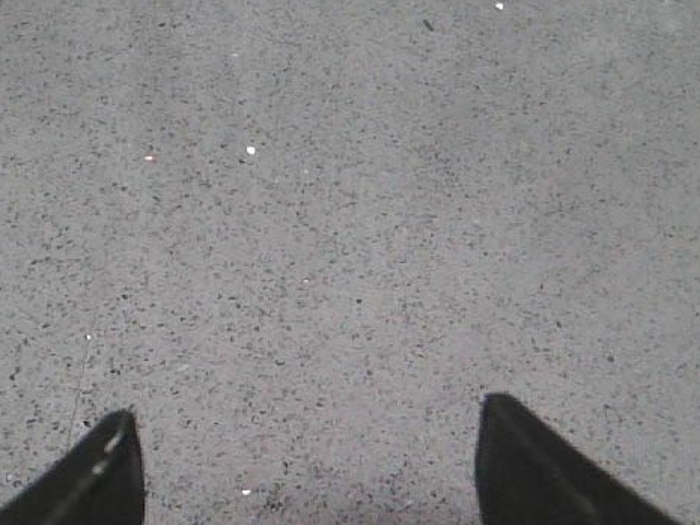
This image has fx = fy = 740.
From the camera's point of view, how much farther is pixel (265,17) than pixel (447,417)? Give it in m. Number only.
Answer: 0.123
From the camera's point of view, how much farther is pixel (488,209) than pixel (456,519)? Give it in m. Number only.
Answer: 0.089
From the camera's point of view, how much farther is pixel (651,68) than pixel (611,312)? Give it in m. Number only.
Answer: 0.104
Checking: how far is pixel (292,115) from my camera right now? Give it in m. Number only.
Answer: 0.407
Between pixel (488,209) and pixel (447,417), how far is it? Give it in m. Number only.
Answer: 0.119
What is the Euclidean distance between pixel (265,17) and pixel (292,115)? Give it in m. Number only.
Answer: 0.081
